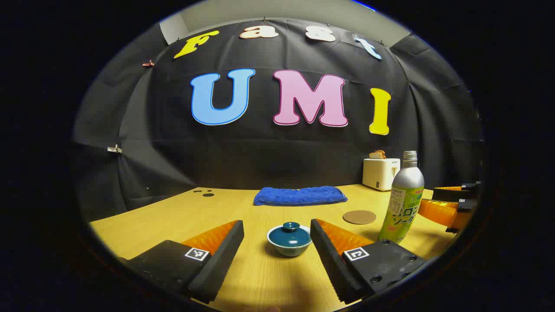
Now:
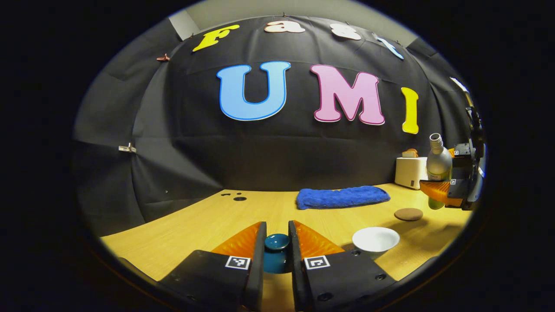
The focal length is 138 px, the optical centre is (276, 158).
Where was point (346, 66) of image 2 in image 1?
[311, 70]
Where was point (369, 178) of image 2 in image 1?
[335, 178]
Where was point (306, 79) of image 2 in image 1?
[269, 85]
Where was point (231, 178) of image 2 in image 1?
[203, 177]
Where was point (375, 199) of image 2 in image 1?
[328, 200]
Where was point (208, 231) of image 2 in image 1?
[173, 218]
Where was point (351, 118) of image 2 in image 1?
[310, 120]
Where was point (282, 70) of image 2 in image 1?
[246, 77]
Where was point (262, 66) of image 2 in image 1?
[229, 74]
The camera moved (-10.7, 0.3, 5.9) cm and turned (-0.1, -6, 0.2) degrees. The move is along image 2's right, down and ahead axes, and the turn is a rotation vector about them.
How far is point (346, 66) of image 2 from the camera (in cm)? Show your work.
Same point in image 1: (311, 70)
Lens distortion: too large to triangulate
Depth ≈ 47.3 cm
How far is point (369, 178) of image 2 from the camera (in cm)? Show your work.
Same point in image 1: (335, 178)
Lens distortion: too large to triangulate
Depth ≈ 60.7 cm
